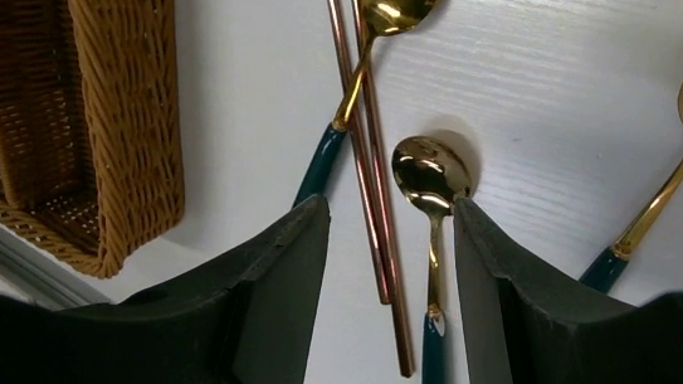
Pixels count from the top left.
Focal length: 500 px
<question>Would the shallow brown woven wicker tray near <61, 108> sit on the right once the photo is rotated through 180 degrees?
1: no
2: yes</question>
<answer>2: yes</answer>
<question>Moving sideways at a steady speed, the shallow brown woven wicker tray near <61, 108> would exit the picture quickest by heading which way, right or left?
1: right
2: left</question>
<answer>2: left</answer>
